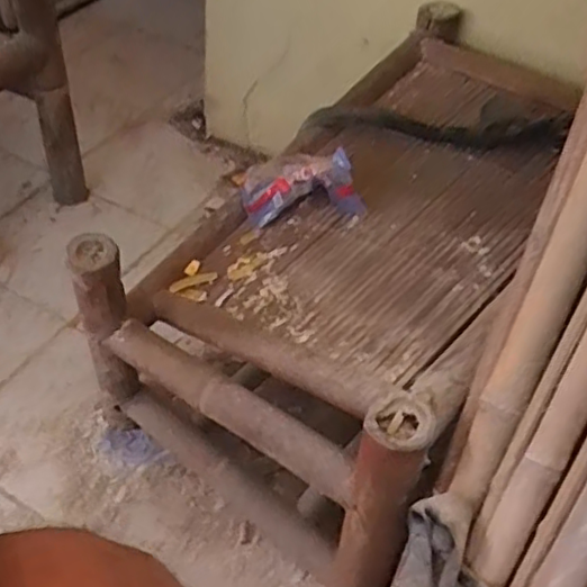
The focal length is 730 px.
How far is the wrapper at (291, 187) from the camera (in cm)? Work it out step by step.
Edges: (241, 196), (353, 180)
Actual size ≈ 14.1 cm
Size in pixels = √((353 - 241)² + (196 - 180)²) = 113 px
Distance from the camera = focal length × actual size / size in pixels = 730 × 14.1 / 113 = 91.1 cm
